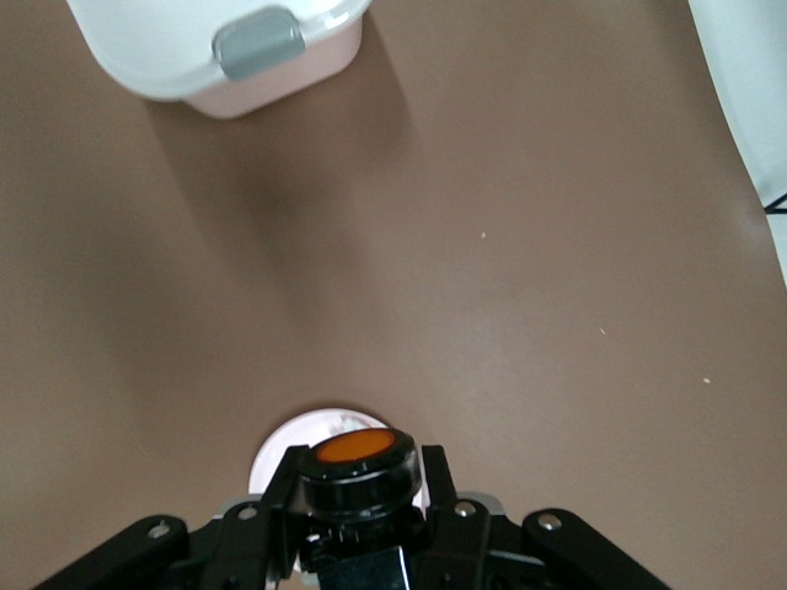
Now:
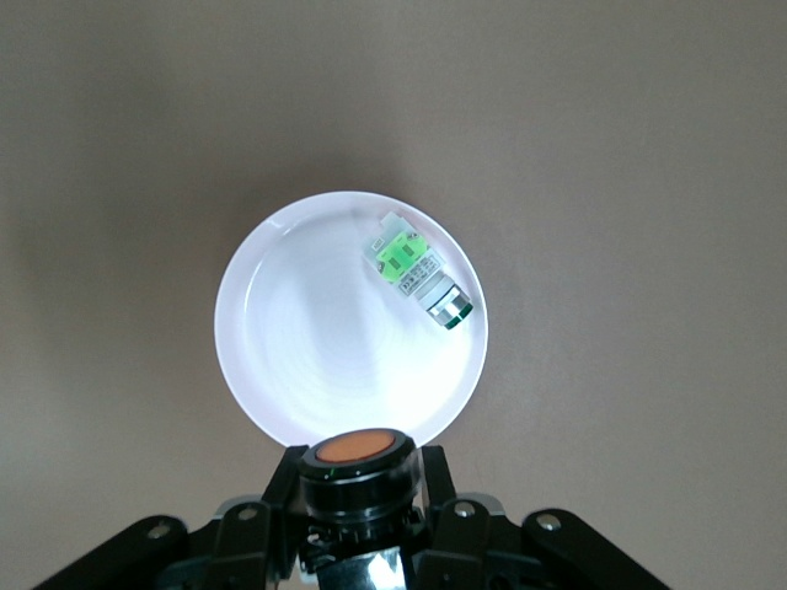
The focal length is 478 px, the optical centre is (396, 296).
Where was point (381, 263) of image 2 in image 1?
hidden
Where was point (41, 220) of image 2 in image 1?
[122, 457]
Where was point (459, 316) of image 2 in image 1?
hidden
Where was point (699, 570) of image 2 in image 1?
out of view
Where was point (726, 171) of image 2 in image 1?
[545, 352]
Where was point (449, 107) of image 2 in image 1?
[372, 344]
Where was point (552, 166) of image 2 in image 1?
[441, 368]
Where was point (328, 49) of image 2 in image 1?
[291, 322]
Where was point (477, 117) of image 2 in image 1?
[390, 347]
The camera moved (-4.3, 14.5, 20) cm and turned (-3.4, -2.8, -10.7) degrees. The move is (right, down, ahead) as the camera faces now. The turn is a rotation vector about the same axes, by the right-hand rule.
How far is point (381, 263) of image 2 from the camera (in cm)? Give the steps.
In image 1: hidden, so can't triangulate
Depth by eye: about 30.3 cm
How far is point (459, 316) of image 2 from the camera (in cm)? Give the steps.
In image 1: hidden, so can't triangulate
Depth by eye: about 30.2 cm
